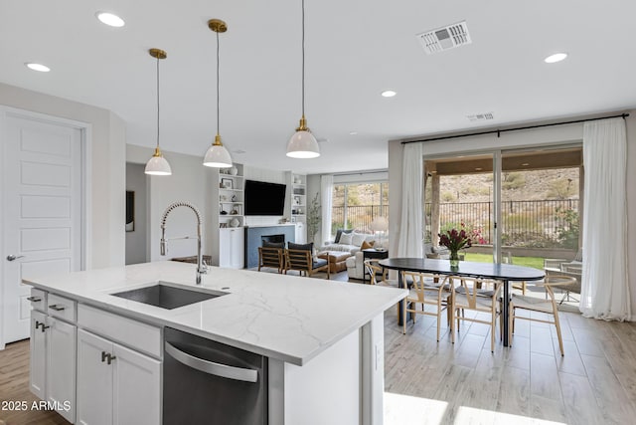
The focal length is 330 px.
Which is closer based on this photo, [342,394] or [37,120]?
[342,394]

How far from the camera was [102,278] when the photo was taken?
2.25 m

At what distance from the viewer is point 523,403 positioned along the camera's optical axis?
2.30 meters

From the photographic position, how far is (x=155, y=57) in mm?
2666

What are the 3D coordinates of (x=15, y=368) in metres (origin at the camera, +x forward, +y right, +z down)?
(2.84, -2.64, 1.36)

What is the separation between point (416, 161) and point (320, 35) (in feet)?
11.5

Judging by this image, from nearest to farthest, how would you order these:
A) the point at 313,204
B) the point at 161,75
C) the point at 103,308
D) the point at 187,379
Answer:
the point at 187,379 → the point at 103,308 → the point at 161,75 → the point at 313,204

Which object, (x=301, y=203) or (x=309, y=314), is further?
(x=301, y=203)

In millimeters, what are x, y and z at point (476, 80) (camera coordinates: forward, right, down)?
(3162, 1538, -1282)

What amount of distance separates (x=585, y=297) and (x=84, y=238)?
20.7ft

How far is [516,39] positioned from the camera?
2416 millimetres

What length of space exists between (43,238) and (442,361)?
429 centimetres

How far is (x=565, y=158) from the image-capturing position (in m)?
4.67

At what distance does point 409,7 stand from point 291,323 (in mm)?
1996

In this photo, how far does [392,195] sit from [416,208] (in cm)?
51

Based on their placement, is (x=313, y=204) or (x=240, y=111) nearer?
(x=240, y=111)

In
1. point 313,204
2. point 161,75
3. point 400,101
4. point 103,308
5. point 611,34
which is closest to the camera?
point 103,308

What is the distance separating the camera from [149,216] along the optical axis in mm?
6352

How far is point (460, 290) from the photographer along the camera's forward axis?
12.3 ft

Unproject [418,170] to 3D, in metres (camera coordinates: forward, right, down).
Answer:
(5.40, 1.67, -0.69)

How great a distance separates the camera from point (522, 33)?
233cm

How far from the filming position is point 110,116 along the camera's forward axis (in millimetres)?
4074

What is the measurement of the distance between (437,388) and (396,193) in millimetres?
3605
